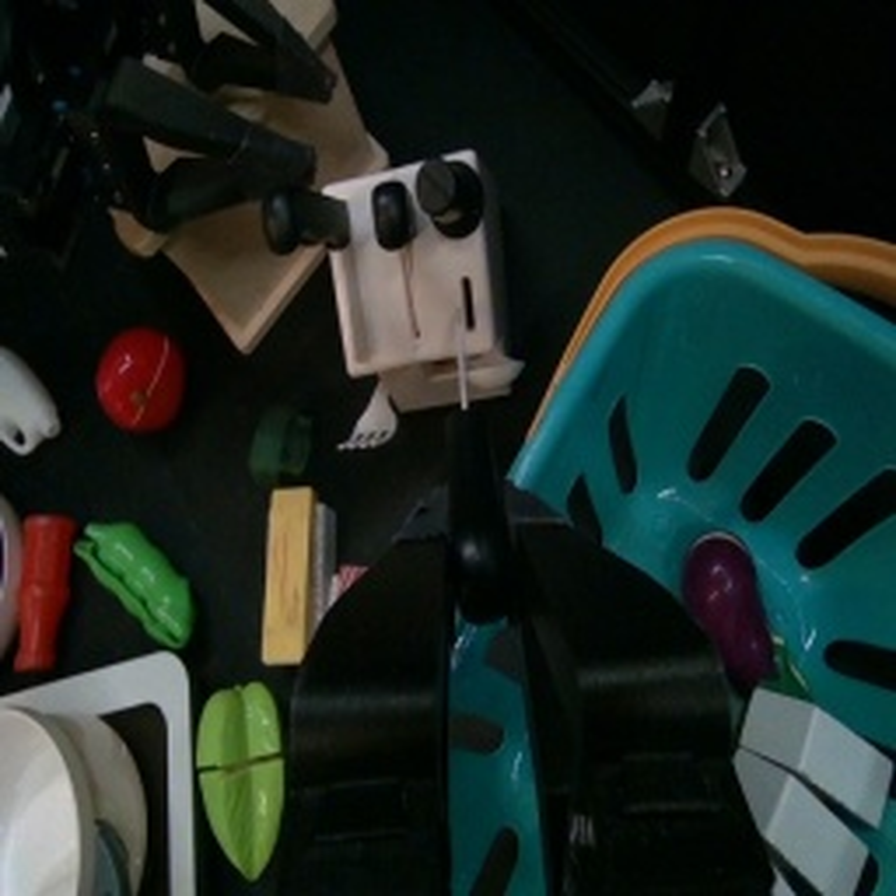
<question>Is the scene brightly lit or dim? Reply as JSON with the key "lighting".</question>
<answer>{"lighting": "dim"}</answer>
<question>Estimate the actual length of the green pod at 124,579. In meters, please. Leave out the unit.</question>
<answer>0.087</answer>
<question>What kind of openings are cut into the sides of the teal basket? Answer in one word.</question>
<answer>Slots</answer>
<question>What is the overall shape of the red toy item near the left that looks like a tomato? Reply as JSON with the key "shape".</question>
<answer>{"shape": "round"}</answer>
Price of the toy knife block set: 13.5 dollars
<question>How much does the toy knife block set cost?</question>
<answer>13.5 dollars</answer>
